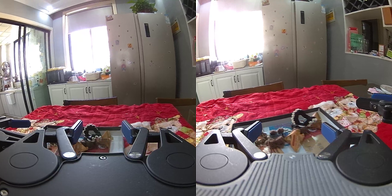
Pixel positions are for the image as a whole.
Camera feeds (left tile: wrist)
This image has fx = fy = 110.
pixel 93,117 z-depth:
58 centimetres.
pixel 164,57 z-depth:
122 centimetres.
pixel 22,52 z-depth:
157 centimetres.
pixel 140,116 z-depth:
53 centimetres.
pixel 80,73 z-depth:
230 centimetres.
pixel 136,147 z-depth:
6 centimetres.
